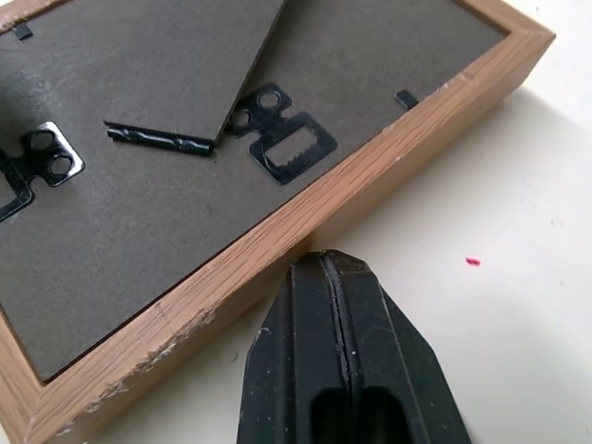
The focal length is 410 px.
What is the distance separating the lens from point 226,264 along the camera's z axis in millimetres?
89

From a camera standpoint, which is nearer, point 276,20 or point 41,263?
point 41,263

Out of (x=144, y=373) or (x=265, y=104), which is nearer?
(x=144, y=373)

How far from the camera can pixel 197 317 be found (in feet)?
0.274

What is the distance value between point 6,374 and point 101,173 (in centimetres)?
5.0

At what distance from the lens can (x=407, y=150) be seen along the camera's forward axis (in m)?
0.102

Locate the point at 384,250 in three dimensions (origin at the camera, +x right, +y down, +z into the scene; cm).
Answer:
(2.6, 0.8, 11.9)

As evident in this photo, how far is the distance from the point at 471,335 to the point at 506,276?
0.020 m

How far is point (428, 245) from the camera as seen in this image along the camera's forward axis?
0.389ft

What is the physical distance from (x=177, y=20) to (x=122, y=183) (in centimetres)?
5.8

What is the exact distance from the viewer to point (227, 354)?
98mm

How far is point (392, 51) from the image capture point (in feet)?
0.394

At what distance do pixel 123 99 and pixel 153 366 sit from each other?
0.238 ft

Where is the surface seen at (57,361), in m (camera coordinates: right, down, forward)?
(-0.048, 0.028, 0.080)

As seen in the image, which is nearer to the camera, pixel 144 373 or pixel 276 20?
pixel 144 373

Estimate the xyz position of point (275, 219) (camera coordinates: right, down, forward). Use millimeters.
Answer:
(-5, 0, 94)

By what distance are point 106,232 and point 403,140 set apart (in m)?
0.076

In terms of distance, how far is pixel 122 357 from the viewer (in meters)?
0.080

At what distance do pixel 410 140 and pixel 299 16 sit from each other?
57mm

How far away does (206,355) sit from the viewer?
0.098 m

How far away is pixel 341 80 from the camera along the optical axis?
4.54 inches
